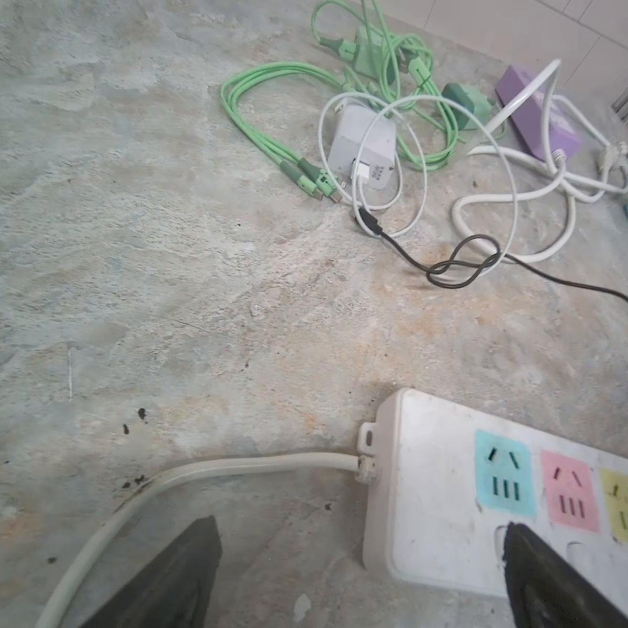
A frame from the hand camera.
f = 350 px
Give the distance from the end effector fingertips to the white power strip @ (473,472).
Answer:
9.4 centimeters
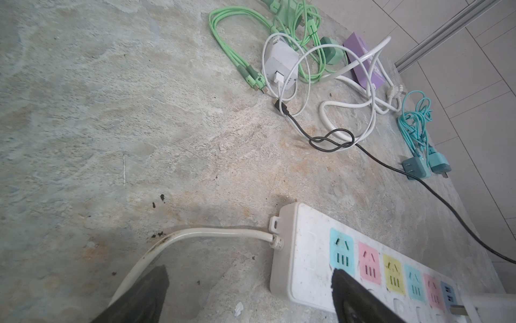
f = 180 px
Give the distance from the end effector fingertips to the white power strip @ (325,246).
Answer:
10.6 centimeters
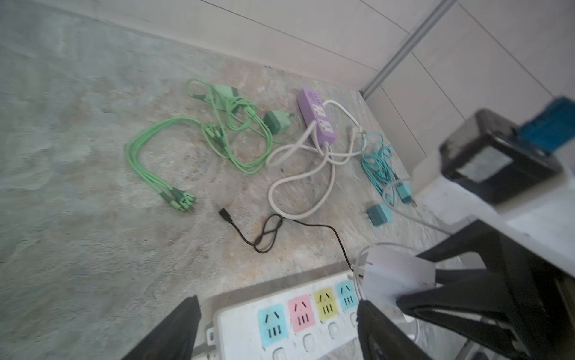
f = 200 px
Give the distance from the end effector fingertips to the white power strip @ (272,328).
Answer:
17.0 centimeters
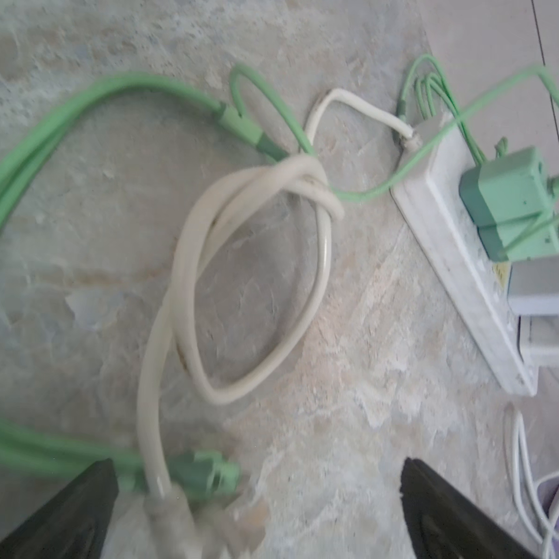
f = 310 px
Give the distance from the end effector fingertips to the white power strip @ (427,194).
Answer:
21.2 centimeters
